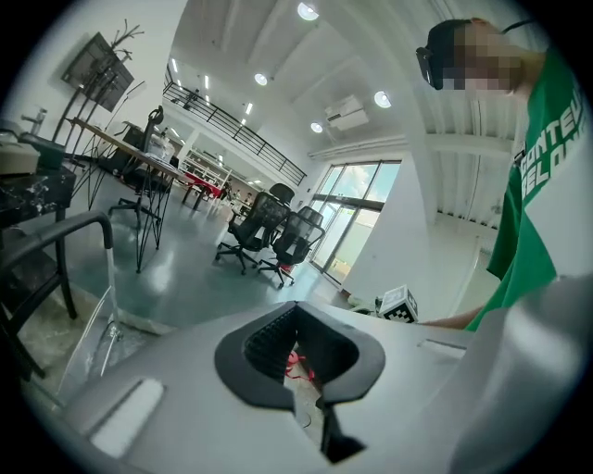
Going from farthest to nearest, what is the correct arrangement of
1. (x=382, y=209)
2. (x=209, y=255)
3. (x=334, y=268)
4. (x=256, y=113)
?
(x=256, y=113)
(x=334, y=268)
(x=382, y=209)
(x=209, y=255)

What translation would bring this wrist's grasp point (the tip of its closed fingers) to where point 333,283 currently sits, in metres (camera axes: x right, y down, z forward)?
(1.018, 1.245, 3.569)

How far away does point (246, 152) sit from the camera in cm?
508.8

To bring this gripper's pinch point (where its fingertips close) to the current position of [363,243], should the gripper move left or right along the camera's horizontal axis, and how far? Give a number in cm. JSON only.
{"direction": "right", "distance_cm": 186.8}

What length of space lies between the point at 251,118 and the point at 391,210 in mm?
6292

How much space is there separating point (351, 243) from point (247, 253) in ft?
9.739

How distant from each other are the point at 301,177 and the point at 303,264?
4807 mm

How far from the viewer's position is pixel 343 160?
5.419 metres

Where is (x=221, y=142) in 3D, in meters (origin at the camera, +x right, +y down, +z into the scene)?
(-2.885, -3.711, 4.525)

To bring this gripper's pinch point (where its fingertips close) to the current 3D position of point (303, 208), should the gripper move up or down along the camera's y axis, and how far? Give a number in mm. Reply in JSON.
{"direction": "up", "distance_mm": 399}

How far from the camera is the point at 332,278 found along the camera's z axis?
387.8cm

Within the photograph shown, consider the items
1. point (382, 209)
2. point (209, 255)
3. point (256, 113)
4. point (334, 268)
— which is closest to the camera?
point (209, 255)

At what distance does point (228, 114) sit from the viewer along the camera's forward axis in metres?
4.124

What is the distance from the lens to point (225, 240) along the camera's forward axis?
236.7cm

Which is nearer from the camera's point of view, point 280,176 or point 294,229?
point 294,229

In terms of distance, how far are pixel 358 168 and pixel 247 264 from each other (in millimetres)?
5280

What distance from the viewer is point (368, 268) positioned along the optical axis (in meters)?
3.012

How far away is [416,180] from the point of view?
2.727 m

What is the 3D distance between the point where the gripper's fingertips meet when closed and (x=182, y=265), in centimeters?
143.2

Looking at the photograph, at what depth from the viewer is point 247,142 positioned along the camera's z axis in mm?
5059

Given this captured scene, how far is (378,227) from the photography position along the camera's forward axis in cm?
319.6

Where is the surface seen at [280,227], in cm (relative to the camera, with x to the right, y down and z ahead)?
(-23.0, -13.9, 208.2)

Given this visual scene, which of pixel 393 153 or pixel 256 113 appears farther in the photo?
pixel 256 113

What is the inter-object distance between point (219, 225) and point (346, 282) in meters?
3.348

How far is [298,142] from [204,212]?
549.8cm

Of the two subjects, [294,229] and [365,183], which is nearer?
[294,229]

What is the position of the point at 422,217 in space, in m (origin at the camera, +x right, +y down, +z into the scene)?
(2.753, -0.423, 2.417)
